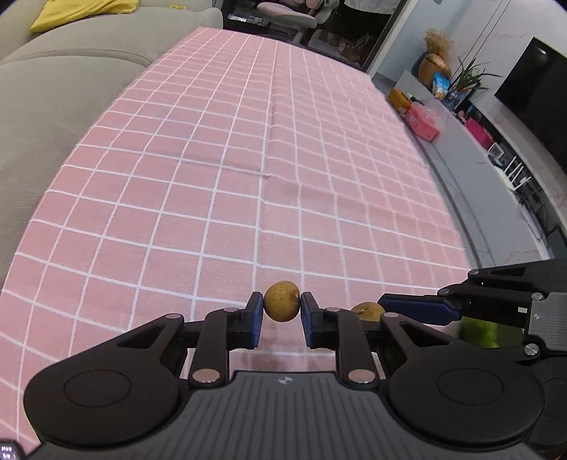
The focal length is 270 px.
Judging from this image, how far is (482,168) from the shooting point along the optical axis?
1.30m

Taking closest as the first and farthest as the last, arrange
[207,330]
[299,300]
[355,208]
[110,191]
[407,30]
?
[207,330] < [299,300] < [110,191] < [355,208] < [407,30]

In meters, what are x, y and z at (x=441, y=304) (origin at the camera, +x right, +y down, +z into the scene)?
(0.093, 0.041, 0.133)

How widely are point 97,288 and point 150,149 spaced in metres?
0.17

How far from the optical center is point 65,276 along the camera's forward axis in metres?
0.16

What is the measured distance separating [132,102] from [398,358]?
42.2 cm

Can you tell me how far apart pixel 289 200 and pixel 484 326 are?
23.0cm

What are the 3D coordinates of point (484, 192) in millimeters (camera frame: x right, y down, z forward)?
(1242, -270, 1280)

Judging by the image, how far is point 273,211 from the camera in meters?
0.27

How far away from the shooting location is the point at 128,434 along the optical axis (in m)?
0.04

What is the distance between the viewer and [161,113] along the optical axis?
307 millimetres

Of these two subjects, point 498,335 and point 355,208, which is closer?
point 498,335

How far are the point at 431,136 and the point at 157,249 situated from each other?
2.10 m

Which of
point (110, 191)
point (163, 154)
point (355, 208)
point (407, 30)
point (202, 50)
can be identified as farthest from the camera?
point (407, 30)

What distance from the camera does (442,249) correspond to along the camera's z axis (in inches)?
13.57

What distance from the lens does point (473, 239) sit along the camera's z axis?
46.95 inches

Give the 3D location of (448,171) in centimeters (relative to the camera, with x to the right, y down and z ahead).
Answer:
(116.7, -46.1, 158.2)

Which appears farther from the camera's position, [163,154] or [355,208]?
[355,208]

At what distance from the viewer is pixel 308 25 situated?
59.69 inches

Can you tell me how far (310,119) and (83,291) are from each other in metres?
0.41

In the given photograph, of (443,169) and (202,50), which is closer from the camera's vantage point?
(202,50)

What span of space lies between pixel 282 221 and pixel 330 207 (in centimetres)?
6.9

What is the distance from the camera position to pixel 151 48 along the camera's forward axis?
468 millimetres
